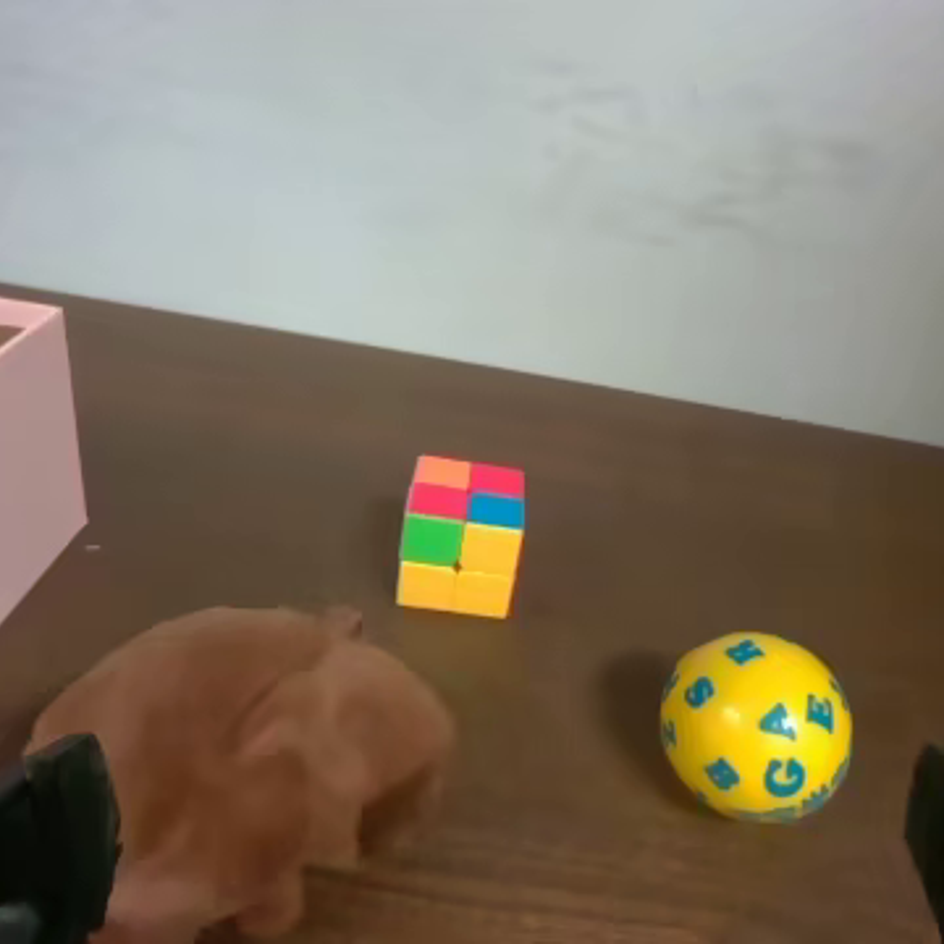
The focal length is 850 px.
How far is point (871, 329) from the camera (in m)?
0.599
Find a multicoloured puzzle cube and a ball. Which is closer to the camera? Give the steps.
Multicoloured puzzle cube: at (462, 525), depth ≈ 35.3 cm
Ball: at (753, 711), depth ≈ 27.4 cm
Comparison: 27.4 < 35.3
Answer: ball
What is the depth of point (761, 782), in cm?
27.2
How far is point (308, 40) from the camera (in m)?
0.522
